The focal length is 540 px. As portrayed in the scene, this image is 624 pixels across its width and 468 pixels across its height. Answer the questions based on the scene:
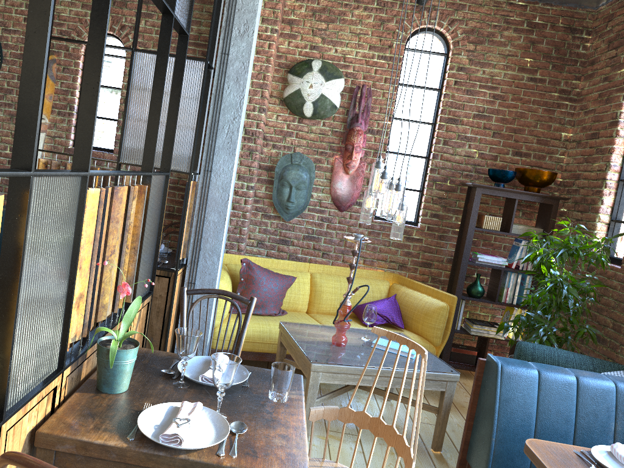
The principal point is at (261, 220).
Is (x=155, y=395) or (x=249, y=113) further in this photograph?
(x=249, y=113)

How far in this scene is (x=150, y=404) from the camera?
5.58ft

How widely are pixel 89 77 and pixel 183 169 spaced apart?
166cm

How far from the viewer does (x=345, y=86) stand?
15.8 feet

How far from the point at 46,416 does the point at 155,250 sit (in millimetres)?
1170

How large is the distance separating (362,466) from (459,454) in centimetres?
57

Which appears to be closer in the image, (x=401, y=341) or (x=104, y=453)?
(x=104, y=453)

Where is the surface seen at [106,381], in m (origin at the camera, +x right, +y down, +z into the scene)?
(-0.49, 0.52, 1.72)

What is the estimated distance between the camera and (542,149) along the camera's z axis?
15.7 feet

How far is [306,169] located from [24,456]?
4.00 meters

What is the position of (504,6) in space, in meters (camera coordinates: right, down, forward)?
(2.12, -1.86, 4.68)

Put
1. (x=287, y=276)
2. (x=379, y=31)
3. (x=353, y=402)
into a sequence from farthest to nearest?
(x=379, y=31) > (x=287, y=276) > (x=353, y=402)

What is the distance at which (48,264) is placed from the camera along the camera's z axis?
143cm

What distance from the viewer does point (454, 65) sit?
4746 mm

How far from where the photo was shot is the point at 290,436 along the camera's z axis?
1634 millimetres

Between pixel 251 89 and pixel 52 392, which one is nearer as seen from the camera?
pixel 52 392

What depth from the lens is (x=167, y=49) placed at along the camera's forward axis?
2.23m

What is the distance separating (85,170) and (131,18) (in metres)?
3.77

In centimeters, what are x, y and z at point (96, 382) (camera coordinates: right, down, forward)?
(-54, 54, 177)

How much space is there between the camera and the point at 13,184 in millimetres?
1220

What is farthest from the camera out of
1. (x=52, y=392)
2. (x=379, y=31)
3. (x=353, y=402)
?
(x=379, y=31)

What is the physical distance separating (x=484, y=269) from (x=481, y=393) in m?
2.58

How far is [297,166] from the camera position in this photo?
4.81 m
